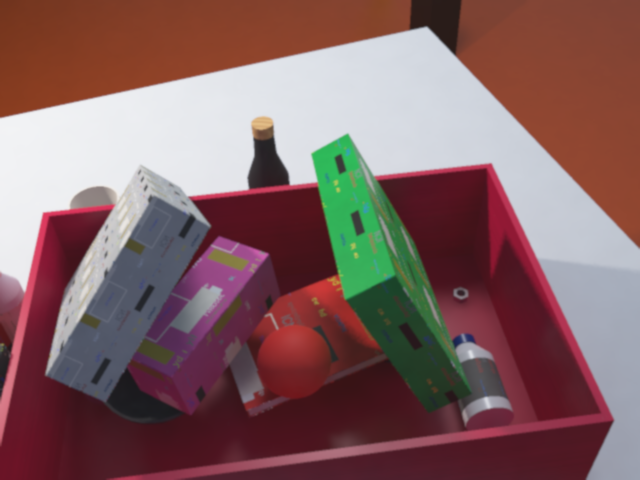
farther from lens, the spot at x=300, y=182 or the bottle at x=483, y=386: The spot at x=300, y=182
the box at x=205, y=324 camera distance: 0.78 metres
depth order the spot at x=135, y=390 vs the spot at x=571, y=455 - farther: The spot at x=135, y=390
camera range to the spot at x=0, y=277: 0.92 metres
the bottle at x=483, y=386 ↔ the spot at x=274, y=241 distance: 0.35 metres
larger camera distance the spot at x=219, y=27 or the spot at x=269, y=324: The spot at x=219, y=27
